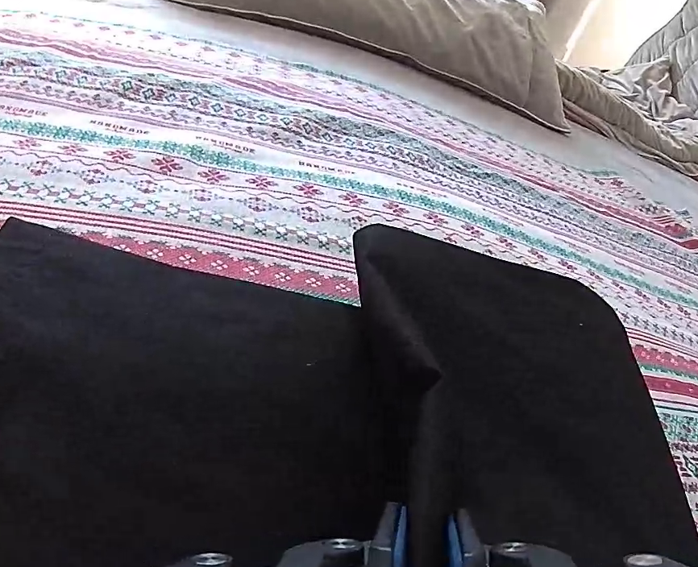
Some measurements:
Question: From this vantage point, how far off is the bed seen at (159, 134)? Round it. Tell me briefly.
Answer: 39 cm from the camera.

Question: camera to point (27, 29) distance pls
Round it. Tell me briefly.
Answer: It's about 51 cm away.

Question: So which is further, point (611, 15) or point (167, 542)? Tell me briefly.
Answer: Point (611, 15) lies farther out.

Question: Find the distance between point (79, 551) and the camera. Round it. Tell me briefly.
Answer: I'd say 13 cm.

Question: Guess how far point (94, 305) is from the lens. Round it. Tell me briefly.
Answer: The depth is 21 cm.

